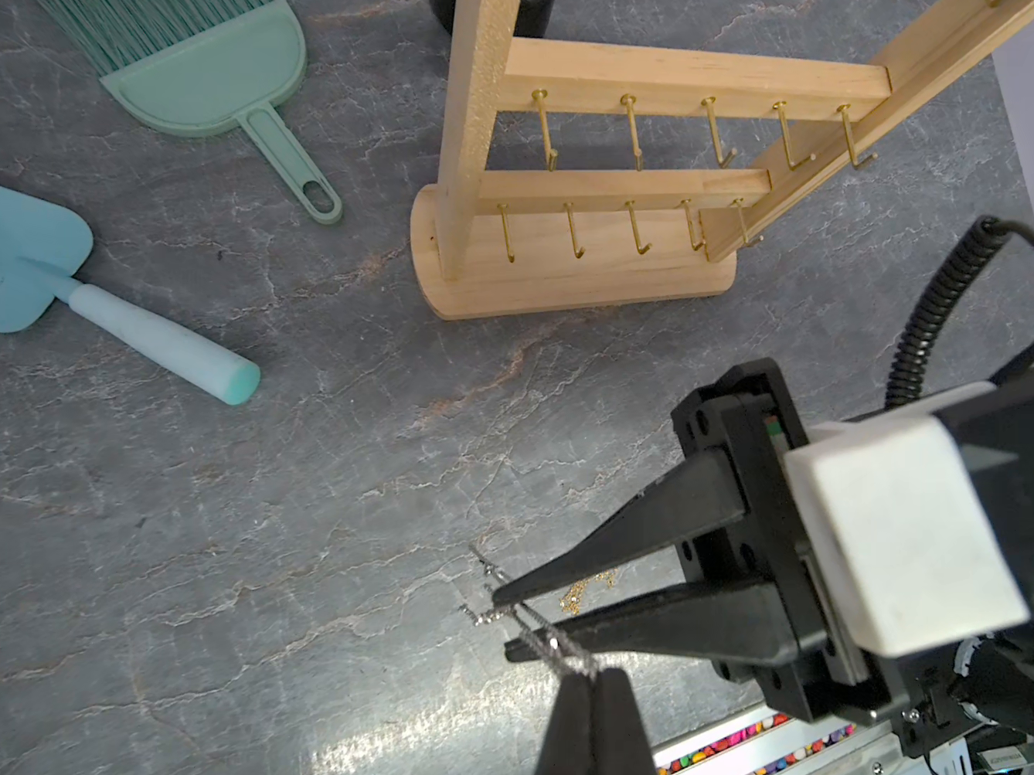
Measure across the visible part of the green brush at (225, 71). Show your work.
Real size ≈ 11.3 cm
Edges: (153, 127), (296, 18)
Size in pixels = sqrt((296 - 153)^2 + (127 - 18)^2) = 180 px
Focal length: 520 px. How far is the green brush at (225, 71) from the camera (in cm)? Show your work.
Depth = focal length * real size / size in pixels = 520 * 11.3 / 180 = 32.6 cm
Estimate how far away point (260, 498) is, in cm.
31.4
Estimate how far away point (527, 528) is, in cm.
36.0
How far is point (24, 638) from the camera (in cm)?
27.3
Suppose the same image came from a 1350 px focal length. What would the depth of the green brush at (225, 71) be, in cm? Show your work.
Depth = focal length * real size / size in pixels = 1350 * 11.3 / 180 = 84.8 cm
